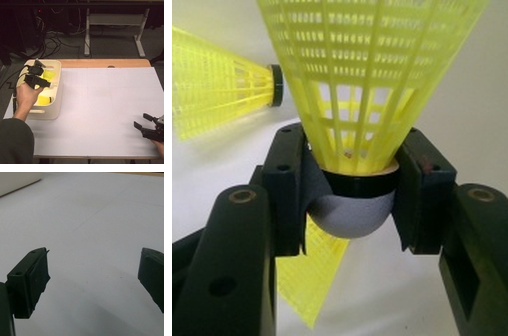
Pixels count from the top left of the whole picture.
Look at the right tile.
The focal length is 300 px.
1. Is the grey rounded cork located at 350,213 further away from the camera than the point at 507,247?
yes
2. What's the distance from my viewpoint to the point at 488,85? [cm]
23.8 cm
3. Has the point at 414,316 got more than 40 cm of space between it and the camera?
no
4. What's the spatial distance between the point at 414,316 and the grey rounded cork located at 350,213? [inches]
5.8 in
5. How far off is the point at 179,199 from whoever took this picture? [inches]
7.7 in
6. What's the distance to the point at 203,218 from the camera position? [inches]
7.7 in
